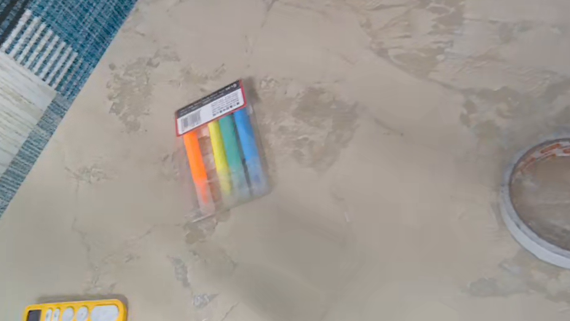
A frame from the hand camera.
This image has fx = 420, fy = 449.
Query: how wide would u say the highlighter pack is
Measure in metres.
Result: 0.085 meters
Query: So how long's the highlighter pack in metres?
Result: 0.129 meters
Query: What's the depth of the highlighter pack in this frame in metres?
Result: 0.470 meters
